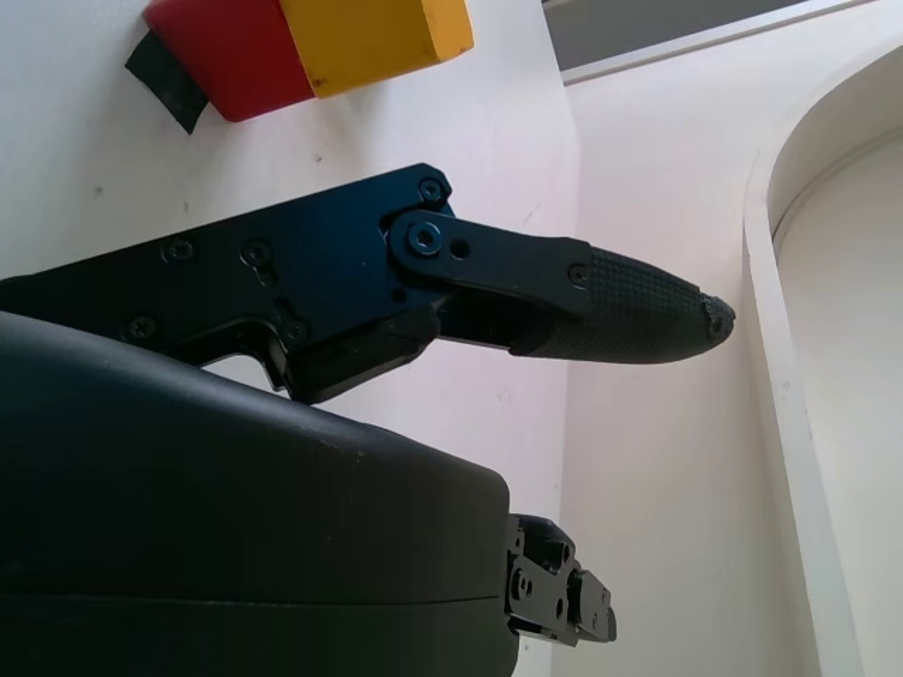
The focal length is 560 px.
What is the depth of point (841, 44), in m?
0.997
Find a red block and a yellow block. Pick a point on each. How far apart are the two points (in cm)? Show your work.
Red block: at (233, 45), depth: about 19.8 cm
Yellow block: at (353, 43), depth: about 19.1 cm
Difference in the image plane: about 4.5 cm
Depth difference = 19.8 - 19.1 = 0.7 cm
Total distance = sqrt(difference in the image plane^2 + depth difference^2) = sqrt(4.5^2 + 0.7^2) = 4.6 cm
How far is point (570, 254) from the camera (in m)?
0.100
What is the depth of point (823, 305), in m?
0.792
